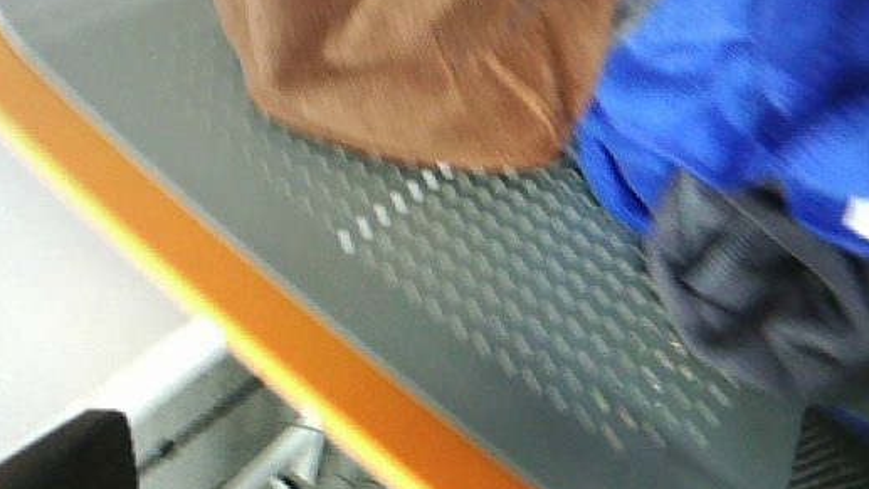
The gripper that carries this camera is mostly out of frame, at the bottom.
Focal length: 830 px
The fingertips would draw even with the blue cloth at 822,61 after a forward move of 13.7 centimetres.
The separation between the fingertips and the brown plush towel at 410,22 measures 17.7 centimetres.
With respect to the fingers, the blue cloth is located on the right.
